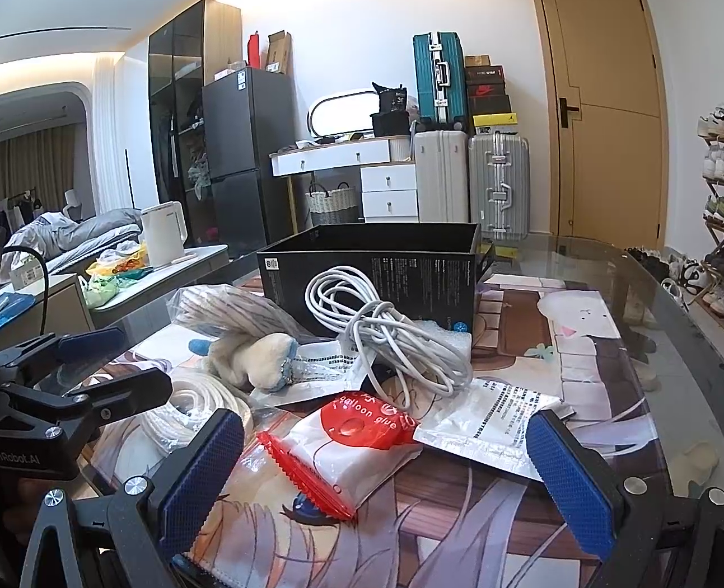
<question>Estimate how far from the lens the spot at pixel (552,180) is. Report lengths in m. Number only.</question>
<answer>2.18</answer>
<question>How far is it from the spot at pixel (552,180) over to the spot at pixel (353,151)? Report lengths in m. Number only.</question>
<answer>1.47</answer>
<question>please estimate depth for the spot at pixel (215,77)
Report lengths in m. Number only.</question>
<answer>2.27</answer>
<question>Does the spot at pixel (126,291) lie beyond 1.8 m of the camera?</question>
<answer>no</answer>
<question>From the camera, how far is the spot at pixel (490,470)? Report lengths in m. Number only.</question>
<answer>0.16</answer>
<question>Could you tell me how far apart the spot at pixel (215,77) and the spot at pixel (463,206) really are? Report lengths in m. Number only.</question>
<answer>2.27</answer>
<question>What's the distance from my viewpoint to the spot at pixel (353,151)? Report lengths in m. Number only.</question>
<answer>2.30</answer>
<question>is the spot at pixel (463,206) closer than 1.2 m to the camera</question>
<answer>no</answer>
